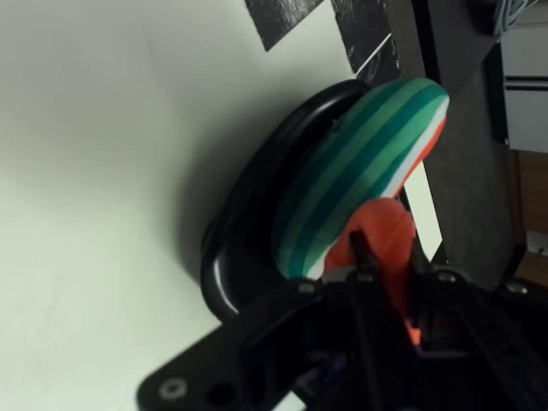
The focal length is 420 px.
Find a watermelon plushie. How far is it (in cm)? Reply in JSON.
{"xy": [351, 166], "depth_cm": 19.2}
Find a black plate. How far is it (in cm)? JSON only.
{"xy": [249, 265], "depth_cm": 22.0}
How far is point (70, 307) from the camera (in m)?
0.170
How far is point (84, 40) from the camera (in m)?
0.152
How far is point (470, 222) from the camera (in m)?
3.027
